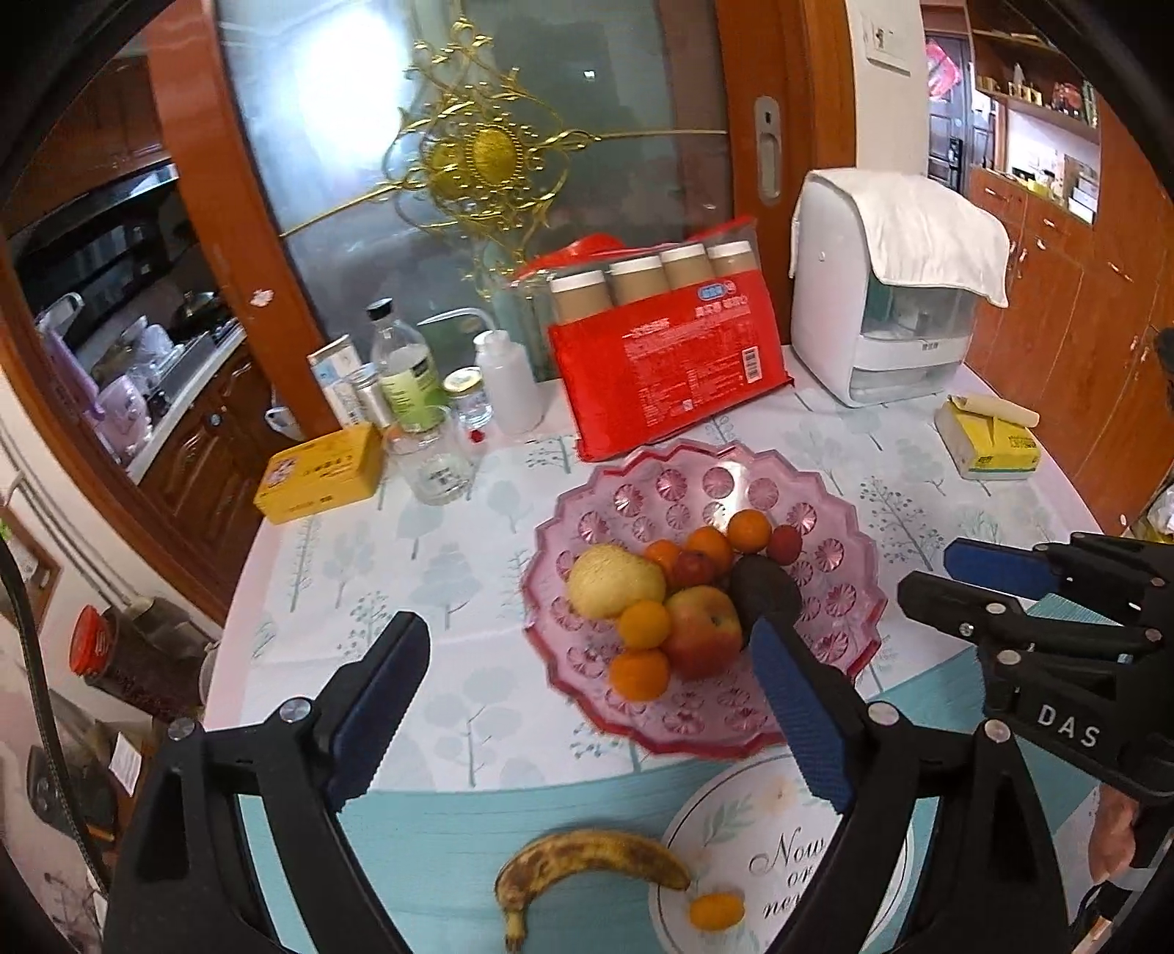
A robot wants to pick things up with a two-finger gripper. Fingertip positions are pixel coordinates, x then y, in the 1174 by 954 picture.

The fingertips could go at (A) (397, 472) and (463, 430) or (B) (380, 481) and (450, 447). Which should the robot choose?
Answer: A

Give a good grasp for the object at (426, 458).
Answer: [[396, 474], [467, 440]]

